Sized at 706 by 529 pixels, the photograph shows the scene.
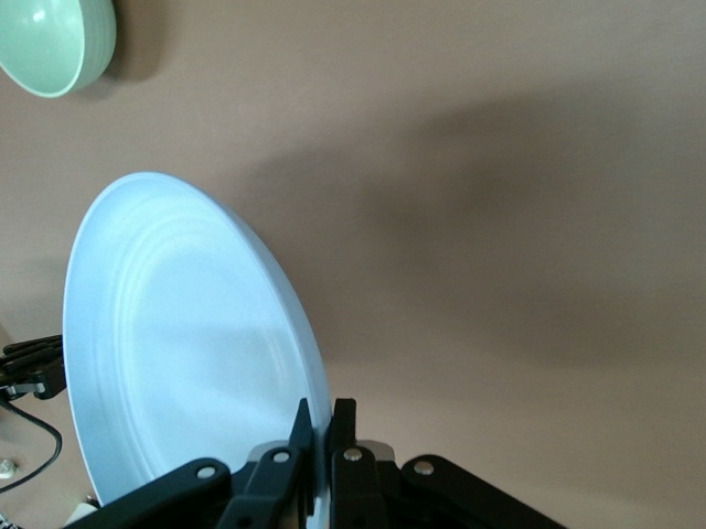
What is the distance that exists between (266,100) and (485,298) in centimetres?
23.1

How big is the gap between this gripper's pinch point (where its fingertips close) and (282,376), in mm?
27

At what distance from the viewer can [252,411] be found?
7.53 inches

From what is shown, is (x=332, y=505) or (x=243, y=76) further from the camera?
(x=243, y=76)

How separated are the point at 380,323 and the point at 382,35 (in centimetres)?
22.7

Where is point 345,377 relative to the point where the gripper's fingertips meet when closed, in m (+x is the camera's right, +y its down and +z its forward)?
(0.001, 0.050, 0.257)

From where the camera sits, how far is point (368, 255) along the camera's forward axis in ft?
1.176

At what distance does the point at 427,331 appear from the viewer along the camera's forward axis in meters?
0.363

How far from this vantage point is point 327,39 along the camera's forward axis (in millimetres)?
297

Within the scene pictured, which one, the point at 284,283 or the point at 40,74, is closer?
the point at 284,283

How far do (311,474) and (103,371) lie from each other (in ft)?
0.516

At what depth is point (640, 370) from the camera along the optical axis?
30.0 centimetres

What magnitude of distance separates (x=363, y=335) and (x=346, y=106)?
199 millimetres

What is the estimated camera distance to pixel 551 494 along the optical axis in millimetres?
376

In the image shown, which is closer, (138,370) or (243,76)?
(138,370)

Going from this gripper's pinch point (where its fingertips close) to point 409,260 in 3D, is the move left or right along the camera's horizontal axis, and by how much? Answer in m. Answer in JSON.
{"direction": "right", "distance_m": 0.054}

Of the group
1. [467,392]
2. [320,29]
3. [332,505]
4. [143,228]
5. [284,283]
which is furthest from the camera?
[467,392]

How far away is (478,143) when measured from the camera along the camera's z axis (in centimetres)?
29.0

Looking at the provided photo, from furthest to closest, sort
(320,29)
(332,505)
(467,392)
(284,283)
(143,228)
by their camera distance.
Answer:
(467,392)
(320,29)
(143,228)
(284,283)
(332,505)

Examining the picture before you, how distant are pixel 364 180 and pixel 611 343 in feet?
0.708

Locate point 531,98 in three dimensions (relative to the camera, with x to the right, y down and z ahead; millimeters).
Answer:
(110, -105, 266)

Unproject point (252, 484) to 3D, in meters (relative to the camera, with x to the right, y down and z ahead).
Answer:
(-0.025, 0.054, 0.104)

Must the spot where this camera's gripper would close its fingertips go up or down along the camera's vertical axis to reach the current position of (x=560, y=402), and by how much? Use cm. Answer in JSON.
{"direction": "down", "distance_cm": 4.9}

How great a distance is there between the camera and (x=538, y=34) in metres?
0.247

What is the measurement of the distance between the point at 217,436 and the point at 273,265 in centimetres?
10.9

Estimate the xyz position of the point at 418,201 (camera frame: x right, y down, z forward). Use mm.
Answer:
(47, -49, 323)

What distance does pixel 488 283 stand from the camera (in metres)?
0.326
